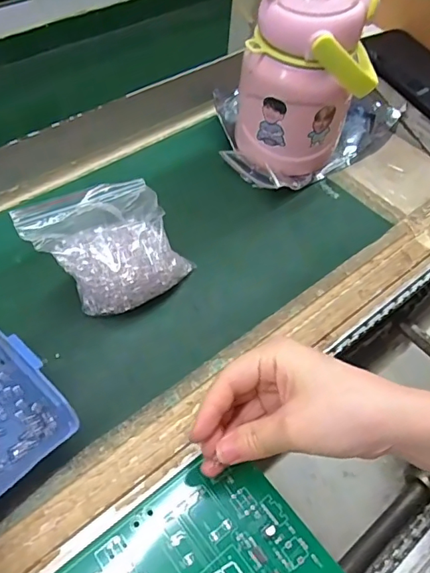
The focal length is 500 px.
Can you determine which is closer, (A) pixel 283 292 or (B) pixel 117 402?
(B) pixel 117 402

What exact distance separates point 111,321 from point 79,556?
0.160m

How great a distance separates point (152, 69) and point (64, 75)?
322mm

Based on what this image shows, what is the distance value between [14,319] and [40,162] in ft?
0.475

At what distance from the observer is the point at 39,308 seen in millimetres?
395

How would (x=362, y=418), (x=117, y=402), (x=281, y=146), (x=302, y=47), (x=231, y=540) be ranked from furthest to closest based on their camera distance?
(x=281, y=146) > (x=302, y=47) > (x=117, y=402) > (x=231, y=540) > (x=362, y=418)

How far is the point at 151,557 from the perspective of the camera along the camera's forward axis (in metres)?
0.298

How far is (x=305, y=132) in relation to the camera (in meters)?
0.430

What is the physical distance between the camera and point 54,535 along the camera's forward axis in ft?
0.966

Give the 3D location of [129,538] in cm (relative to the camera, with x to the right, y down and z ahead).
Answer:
(-5.2, 15.2, 30.4)

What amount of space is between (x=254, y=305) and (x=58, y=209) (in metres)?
0.171

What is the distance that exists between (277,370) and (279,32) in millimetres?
266

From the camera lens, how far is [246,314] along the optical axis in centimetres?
38.7

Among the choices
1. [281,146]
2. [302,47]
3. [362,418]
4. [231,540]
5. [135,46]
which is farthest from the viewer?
[135,46]

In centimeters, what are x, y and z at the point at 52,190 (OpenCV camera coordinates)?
(-15.4, -9.1, 46.7)

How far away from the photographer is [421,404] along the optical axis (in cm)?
27.3

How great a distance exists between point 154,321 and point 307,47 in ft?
0.797

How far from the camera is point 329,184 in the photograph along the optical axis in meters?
0.479

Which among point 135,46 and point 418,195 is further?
point 135,46

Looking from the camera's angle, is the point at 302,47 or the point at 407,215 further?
the point at 407,215

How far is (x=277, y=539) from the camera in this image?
0.308 m

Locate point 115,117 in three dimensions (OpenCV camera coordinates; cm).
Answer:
(-9.3, -15.7, 45.9)

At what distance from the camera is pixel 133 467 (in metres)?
0.318
